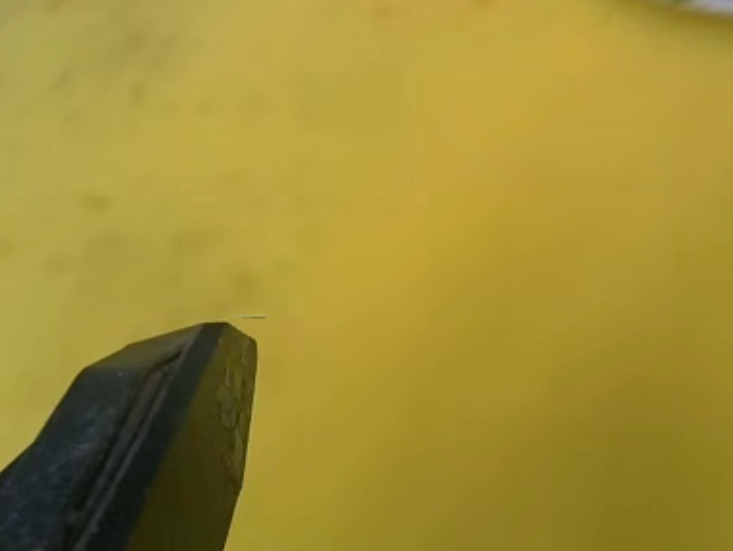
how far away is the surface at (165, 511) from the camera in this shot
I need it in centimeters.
6.8cm from the camera.
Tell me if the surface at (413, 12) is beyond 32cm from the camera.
no
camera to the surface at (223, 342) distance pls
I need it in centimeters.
Its depth is about 8.9cm.
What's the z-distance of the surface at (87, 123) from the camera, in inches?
About 9.6in.
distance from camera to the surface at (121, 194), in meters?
Approximately 0.228m.
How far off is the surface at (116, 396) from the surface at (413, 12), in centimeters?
They're about 18.6cm apart.
